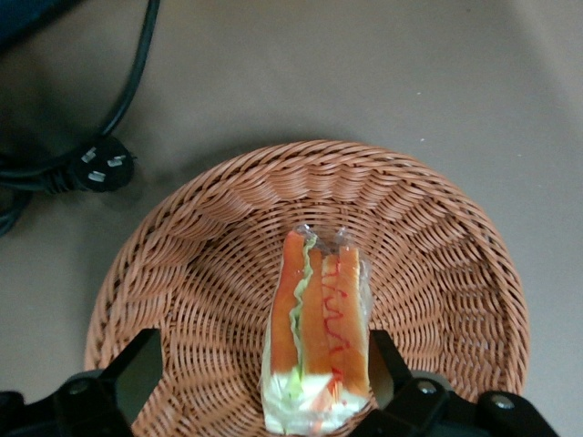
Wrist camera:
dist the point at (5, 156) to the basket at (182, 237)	5 inches.
